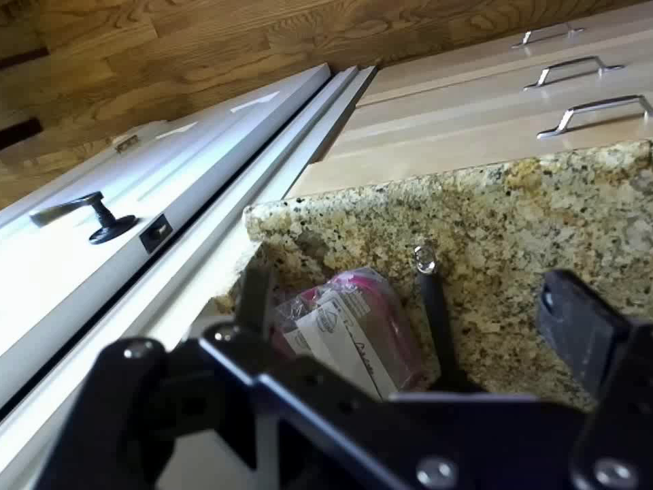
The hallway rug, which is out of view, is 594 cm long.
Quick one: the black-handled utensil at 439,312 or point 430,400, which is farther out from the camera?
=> the black-handled utensil at 439,312
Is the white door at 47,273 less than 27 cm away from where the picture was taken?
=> no
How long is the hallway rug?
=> The hallway rug is 594 cm long.
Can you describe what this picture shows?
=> A gripper is held over a speckled stone counter with a clear plastic package and a black-handled item on it, next to drawers, a white door and a wood floor.
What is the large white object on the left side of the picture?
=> A door
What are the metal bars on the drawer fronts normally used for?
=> Pulling the drawers open
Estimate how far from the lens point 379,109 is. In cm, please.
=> 85.7 cm
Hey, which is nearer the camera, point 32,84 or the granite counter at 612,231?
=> the granite counter at 612,231
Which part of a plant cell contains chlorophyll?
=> The chloroplast
